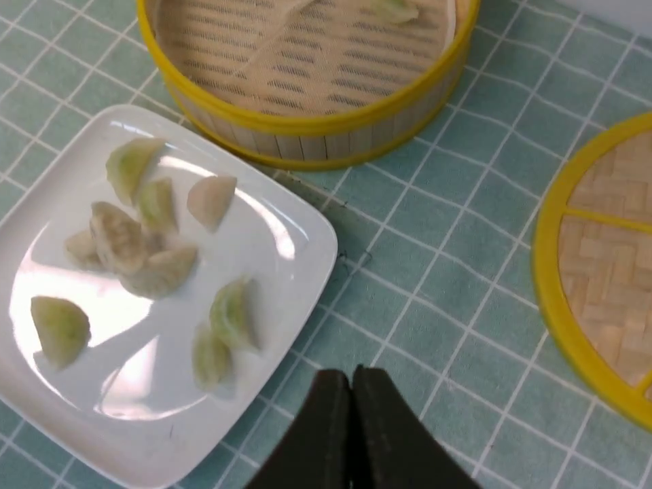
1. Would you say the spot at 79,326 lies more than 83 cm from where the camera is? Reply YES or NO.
NO
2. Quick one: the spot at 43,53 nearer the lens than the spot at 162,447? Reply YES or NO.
NO
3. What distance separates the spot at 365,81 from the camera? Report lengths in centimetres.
48.1
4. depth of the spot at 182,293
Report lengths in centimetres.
46.1
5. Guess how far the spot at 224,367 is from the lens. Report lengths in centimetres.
43.9
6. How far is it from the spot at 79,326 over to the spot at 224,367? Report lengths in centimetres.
11.4
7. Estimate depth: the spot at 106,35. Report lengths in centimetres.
55.6
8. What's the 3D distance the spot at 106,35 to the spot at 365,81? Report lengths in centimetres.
24.6
